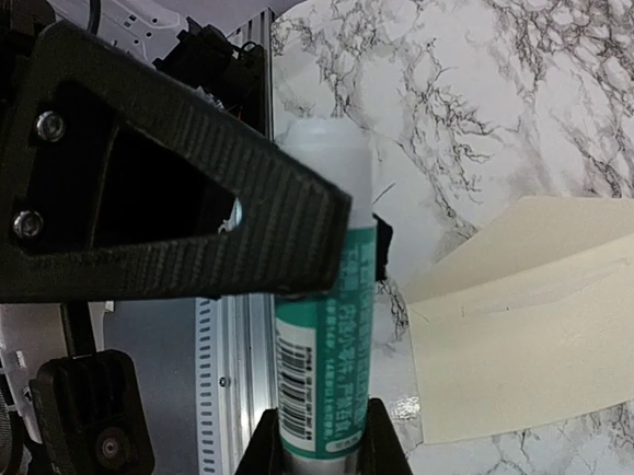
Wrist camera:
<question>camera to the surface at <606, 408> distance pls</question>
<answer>Approx. 182mm.</answer>
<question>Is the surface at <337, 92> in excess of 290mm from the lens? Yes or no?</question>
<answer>Yes.</answer>
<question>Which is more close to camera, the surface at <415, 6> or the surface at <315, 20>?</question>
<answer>The surface at <415, 6>.</answer>
